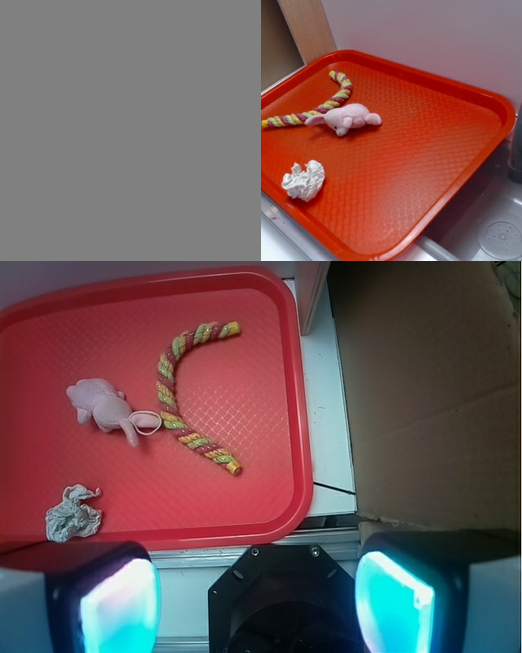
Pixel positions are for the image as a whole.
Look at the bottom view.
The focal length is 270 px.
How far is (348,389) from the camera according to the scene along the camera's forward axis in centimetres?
28.1

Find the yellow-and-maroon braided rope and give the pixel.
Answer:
[166, 392]

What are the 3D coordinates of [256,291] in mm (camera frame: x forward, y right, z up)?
(304, 10, 196)

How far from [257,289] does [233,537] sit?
0.280 metres

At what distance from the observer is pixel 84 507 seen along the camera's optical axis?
27.7cm

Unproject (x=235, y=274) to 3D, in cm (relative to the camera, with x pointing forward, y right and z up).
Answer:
(29.2, -1.4, 21.1)

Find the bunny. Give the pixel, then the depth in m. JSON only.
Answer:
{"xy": [102, 406], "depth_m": 0.270}

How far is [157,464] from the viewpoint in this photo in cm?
28.9

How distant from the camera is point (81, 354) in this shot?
0.977 ft

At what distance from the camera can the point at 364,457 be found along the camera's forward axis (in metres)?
0.256

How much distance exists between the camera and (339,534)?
0.284 metres

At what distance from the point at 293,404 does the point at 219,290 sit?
0.161 metres

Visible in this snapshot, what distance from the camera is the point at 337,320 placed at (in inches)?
11.25

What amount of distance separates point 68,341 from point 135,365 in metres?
0.090

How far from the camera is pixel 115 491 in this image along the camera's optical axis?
0.941 ft

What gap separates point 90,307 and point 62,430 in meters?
0.150
